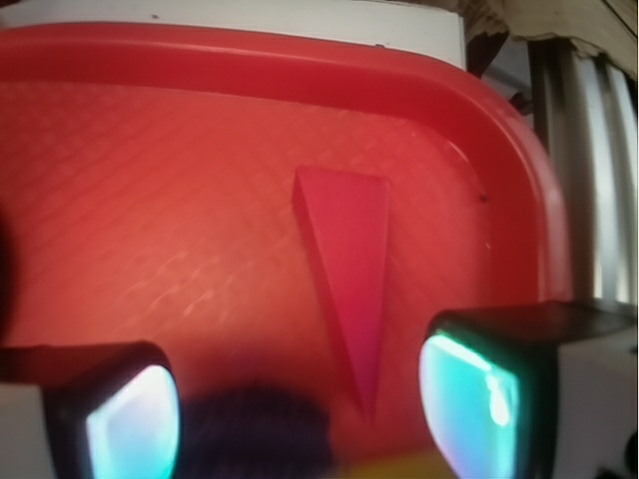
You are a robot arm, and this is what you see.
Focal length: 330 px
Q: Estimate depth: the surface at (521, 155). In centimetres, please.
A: Roughly 10.7 cm.
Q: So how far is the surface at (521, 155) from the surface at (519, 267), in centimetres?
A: They're about 3.8 cm apart.
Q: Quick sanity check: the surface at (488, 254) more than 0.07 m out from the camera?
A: Yes.
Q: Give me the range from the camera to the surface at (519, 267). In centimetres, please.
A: Close to 10.5 cm.
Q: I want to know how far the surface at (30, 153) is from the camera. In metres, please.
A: It's roughly 0.114 m from the lens.
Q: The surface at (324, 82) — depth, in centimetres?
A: Roughly 11.7 cm from the viewpoint.
